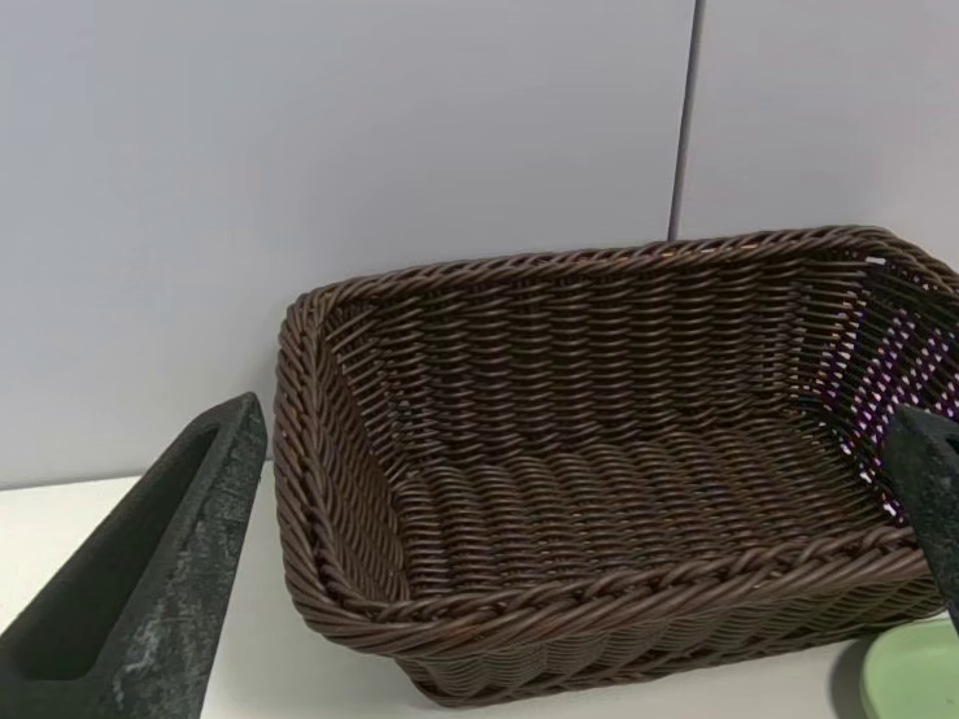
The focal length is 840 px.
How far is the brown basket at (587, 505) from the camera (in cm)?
37.4
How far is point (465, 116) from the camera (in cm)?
34.5
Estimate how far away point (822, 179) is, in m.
0.388
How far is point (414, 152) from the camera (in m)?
0.352
